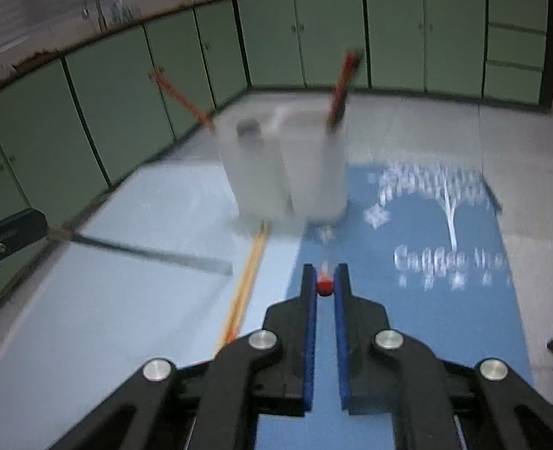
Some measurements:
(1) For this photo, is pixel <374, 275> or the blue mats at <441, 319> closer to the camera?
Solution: blue mats at <441, 319>
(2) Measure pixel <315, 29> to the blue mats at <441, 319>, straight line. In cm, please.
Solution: 211
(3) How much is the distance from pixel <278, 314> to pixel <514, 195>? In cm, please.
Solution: 134
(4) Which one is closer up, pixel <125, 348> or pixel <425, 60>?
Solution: pixel <125, 348>
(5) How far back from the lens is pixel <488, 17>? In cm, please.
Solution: 132
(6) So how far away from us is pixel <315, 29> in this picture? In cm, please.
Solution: 190
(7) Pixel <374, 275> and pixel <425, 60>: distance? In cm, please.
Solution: 188
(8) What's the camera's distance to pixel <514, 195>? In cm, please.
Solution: 107
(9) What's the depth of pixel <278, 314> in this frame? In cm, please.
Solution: 10
